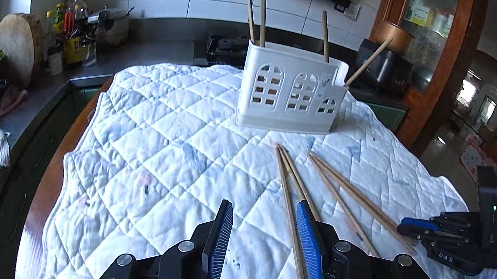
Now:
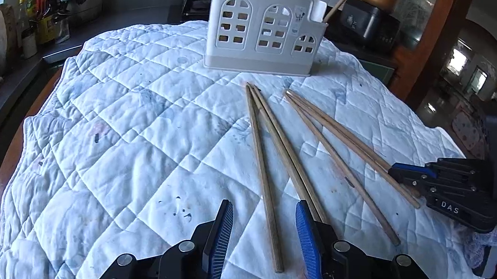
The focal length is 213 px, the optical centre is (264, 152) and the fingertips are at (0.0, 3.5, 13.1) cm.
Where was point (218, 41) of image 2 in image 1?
[251, 102]
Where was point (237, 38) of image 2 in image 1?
[269, 101]
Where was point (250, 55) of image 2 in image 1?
[279, 116]
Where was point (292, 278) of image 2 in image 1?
out of view
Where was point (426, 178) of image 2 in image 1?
[428, 233]
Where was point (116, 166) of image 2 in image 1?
[170, 219]
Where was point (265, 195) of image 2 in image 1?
[294, 248]
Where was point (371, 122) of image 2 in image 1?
[381, 178]
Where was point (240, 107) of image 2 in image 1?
[272, 169]
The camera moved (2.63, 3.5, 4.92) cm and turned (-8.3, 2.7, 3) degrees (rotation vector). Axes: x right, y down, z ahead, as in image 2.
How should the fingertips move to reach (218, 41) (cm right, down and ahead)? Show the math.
Match in image 1: (251, 102)
Lens distortion: too large to triangulate
Estimated depth ≈ 28.0 cm
Right of the camera ≈ -6.9 cm
Down from the camera ≈ -16.5 cm
Offset = (right, down, depth) - fingertips = (-6.9, -16.5, 28.0) - (0.0, 3.5, 13.1) = (-6.9, -20.0, 14.9) cm
Would closing now pinch that exact spot? no
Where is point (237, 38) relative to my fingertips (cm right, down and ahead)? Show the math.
Match in image 1: (269, 101)
Lens distortion: too large to triangulate
Estimated depth ≈ 28.3 cm
Right of the camera ≈ -4.1 cm
Down from the camera ≈ -17.0 cm
Offset = (right, down, depth) - fingertips = (-4.1, -17.0, 28.3) - (0.0, 3.5, 13.1) = (-4.1, -20.5, 15.2) cm
Would closing now pinch that exact spot? no
